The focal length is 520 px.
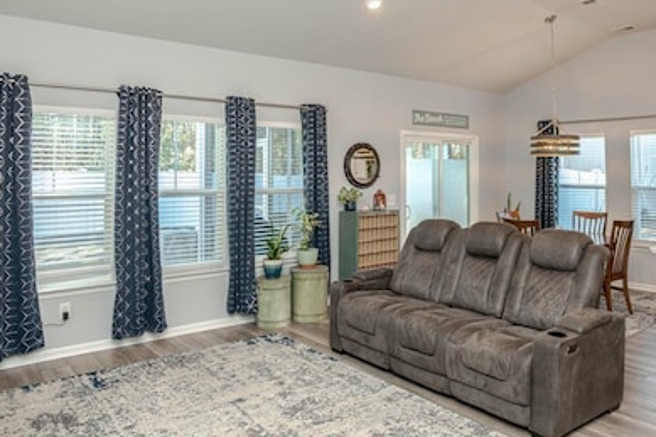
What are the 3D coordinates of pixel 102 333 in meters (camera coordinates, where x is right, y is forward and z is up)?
(-2.03, 4.87, -1.03)

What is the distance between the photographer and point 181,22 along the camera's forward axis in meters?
4.74

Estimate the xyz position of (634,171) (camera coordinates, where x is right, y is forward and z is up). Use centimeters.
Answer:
(426, 689, 66)

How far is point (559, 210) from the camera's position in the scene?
305 inches

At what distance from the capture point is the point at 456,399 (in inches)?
141

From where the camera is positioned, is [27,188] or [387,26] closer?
[27,188]

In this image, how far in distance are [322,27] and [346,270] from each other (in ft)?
9.24

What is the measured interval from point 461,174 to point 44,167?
5631 millimetres

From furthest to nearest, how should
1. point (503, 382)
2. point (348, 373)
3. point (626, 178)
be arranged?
point (626, 178) > point (348, 373) > point (503, 382)

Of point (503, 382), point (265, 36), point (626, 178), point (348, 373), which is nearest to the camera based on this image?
point (503, 382)

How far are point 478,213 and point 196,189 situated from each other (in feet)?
15.0

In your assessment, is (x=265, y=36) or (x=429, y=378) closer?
(x=429, y=378)

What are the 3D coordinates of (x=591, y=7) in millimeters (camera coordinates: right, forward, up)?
(2968, 5519, 2378)

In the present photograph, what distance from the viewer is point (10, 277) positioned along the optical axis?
428 centimetres

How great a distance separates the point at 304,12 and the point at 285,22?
24 centimetres

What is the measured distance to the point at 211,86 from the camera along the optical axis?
209 inches

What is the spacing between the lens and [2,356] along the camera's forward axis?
4.31 meters

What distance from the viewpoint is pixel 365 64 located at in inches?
250

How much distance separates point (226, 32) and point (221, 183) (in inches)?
59.9

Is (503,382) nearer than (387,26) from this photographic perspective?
Yes

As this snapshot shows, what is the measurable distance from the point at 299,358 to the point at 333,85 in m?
3.35

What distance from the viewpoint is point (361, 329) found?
4.27 metres

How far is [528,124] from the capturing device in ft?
26.4
